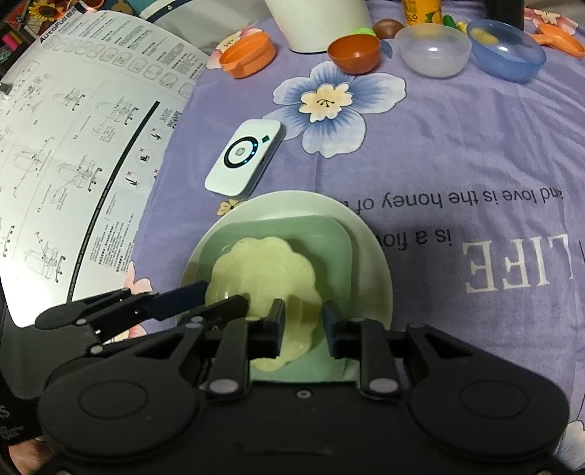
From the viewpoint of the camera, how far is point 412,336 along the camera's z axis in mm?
79

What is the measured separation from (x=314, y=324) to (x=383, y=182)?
0.439ft

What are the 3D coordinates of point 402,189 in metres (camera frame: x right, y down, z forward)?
(0.082, -0.043, 0.213)

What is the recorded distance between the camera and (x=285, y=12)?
0.28 meters

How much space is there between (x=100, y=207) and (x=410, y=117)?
0.44 meters

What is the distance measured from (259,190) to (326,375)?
0.18m

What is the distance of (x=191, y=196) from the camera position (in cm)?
30.9

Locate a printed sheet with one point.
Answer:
(73, 146)

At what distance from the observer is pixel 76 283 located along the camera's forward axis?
297 millimetres

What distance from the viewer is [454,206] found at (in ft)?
0.63

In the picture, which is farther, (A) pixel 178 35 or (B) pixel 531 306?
(A) pixel 178 35

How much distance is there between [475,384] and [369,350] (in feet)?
0.11

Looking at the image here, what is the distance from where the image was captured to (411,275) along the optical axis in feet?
0.61

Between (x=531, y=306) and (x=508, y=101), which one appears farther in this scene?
(x=508, y=101)

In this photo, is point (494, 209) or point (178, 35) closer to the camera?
point (494, 209)

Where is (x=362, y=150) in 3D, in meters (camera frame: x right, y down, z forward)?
(0.056, -0.085, 0.242)

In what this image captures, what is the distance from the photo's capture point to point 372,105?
0.26 metres

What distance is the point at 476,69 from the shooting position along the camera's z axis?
0.741 feet
